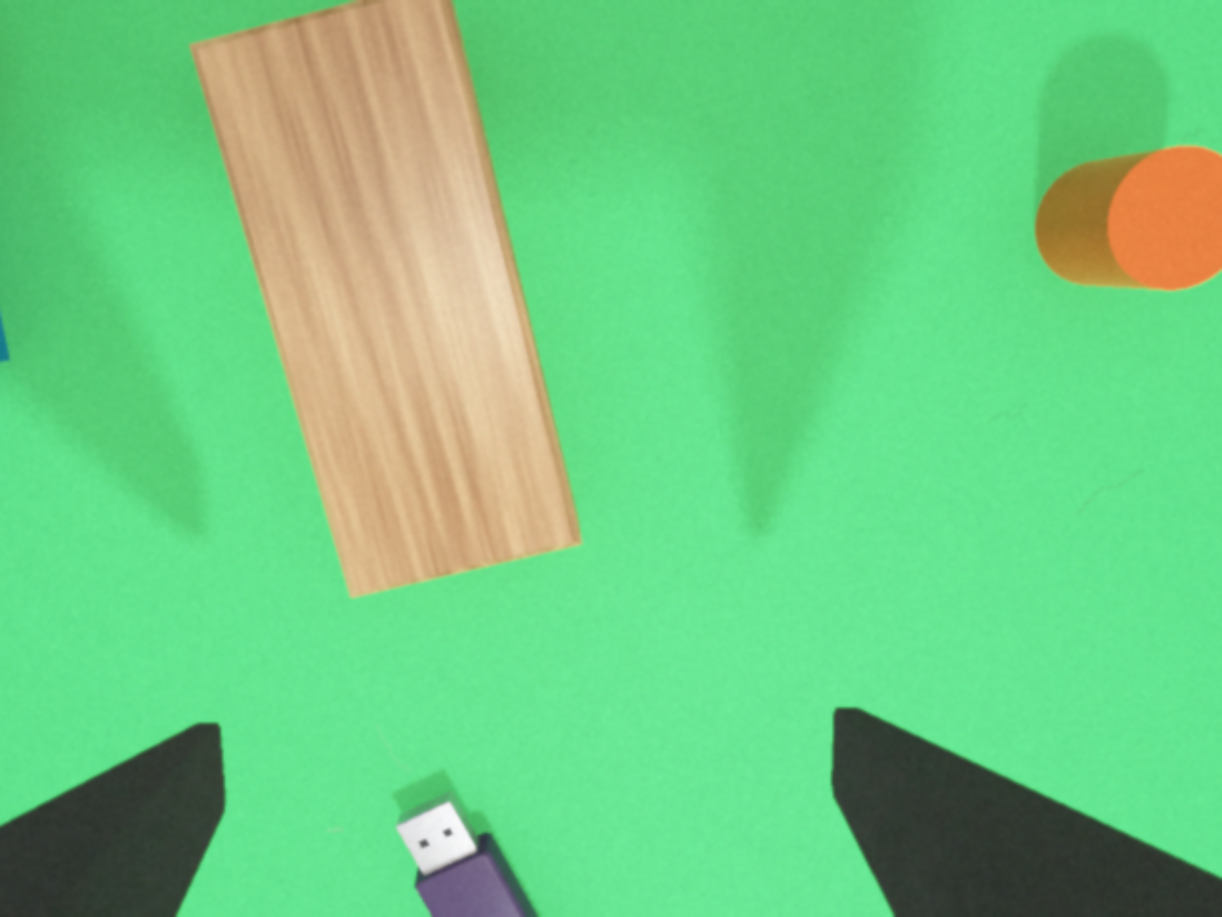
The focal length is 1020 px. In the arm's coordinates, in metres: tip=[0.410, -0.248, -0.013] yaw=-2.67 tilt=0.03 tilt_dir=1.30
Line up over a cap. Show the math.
Cap: at (1144, 220)
Spot straight below the gripper: (532, 651)
Offset right in the image ~ 0.097 m
Offset up in the image ~ 0.081 m
Image right, in the arm's axes = (cos(yaw), sin(yaw)) = (cos(-2.67), sin(-2.67)) = (-0.891, -0.454)
Image up, in the arm's axes = (-sin(yaw), cos(yaw)) = (0.454, -0.891)
Move = offset right * image right + offset up * image up = 0.097 * (-0.891, -0.454) + 0.081 * (0.454, -0.891) = (-0.050, -0.116) m
Goal = tip + move = (0.410, -0.248) + (-0.050, -0.116) = (0.360, -0.364) m
Distance to move = sqrt((-0.050)**2 + (-0.116)**2) = 0.126 m
Already lined up (within 0.02 m)? 0.126 >= 0.02, so no
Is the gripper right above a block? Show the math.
Block: at (392, 287)
Spot straight below the gripper: (532, 651)
Offset right in the image ~ -0.022 m
Offset up in the image ~ 0.072 m
Image right, in the arm's axes = (cos(yaw), sin(yaw)) = (cos(-2.67), sin(-2.67)) = (-0.891, -0.454)
Image up, in the arm's axes = (-sin(yaw), cos(yaw)) = (0.454, -0.891)
Move = offset right * image right + offset up * image up = -0.022 * (-0.891, -0.454) + 0.072 * (0.454, -0.891) = (0.052, -0.054) m
Goal = tip + move = (0.410, -0.248) + (0.052, -0.054) = (0.462, -0.302) m
Distance to move = sqrt(0.052**2 + (-0.054)**2) = 0.075 m
Lined up (within 0.02 m)? 0.075 >= 0.02, so no
